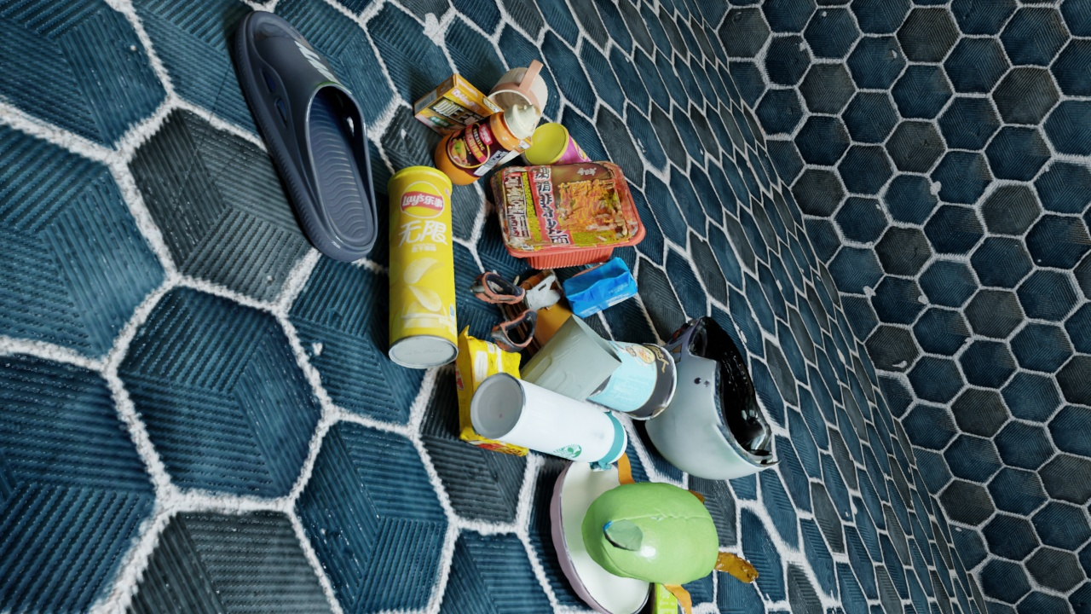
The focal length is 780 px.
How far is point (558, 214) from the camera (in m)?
1.017
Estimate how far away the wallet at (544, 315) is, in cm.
103.2
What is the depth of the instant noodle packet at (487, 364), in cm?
86.0
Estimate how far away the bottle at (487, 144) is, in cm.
96.7
